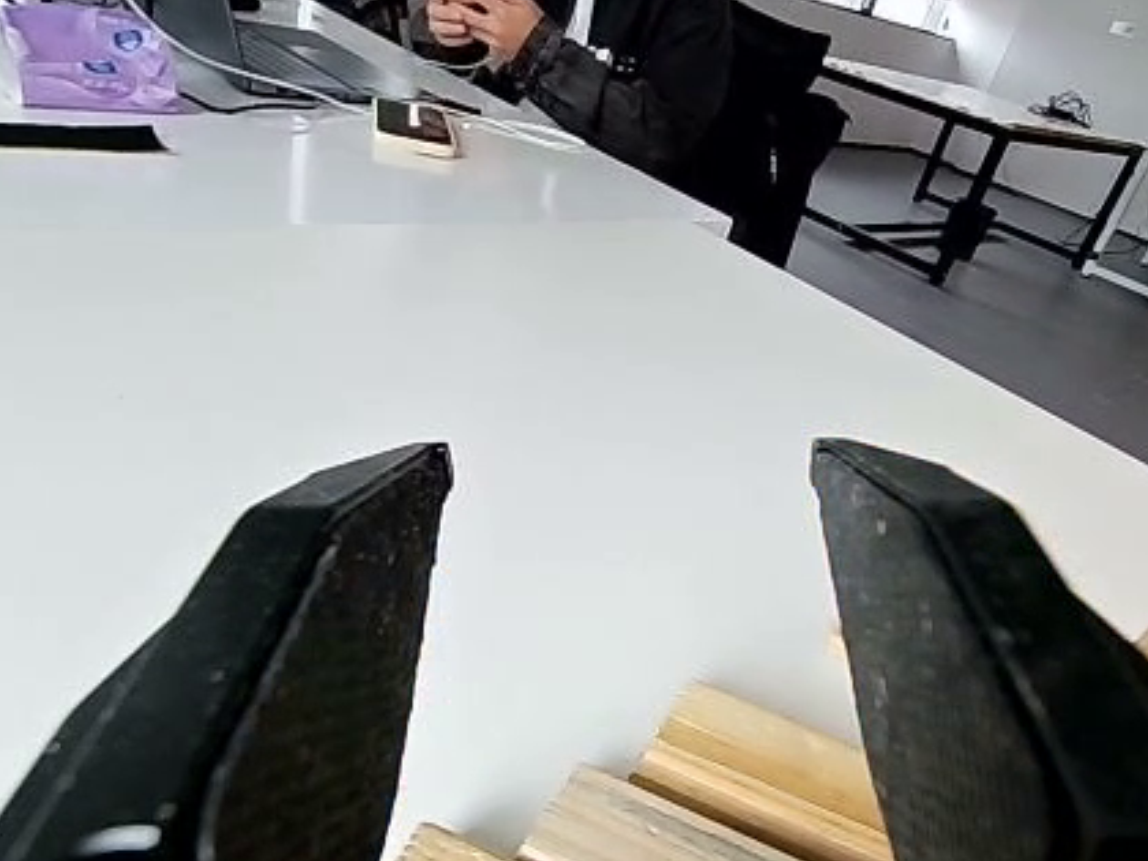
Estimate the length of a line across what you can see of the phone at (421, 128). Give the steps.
True size ≈ 8.3 cm
Endpoints: (376, 124), (454, 132)
Size in pixels = √((454 - 376)² + (132 - 124)²) = 78 px
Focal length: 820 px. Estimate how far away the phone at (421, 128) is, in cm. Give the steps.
Distance from the camera = focal length × true size / size in pixels = 820 × 8.3 / 78 = 87.3 cm
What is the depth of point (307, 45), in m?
1.105
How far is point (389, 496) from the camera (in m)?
0.082
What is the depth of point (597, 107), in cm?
108.2
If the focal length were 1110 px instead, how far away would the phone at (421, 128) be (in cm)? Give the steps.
Distance from the camera = focal length × true size / size in pixels = 1110 × 8.3 / 78 = 118.1 cm
